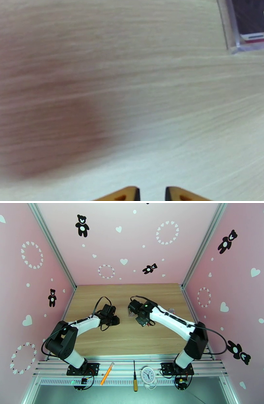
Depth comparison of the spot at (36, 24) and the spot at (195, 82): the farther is the spot at (195, 82).
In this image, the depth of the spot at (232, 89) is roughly 5.8 inches.
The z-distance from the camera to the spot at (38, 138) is 4.1 inches.
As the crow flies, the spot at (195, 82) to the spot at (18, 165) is 5.0 inches.
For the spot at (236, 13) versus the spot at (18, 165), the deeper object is the spot at (236, 13).
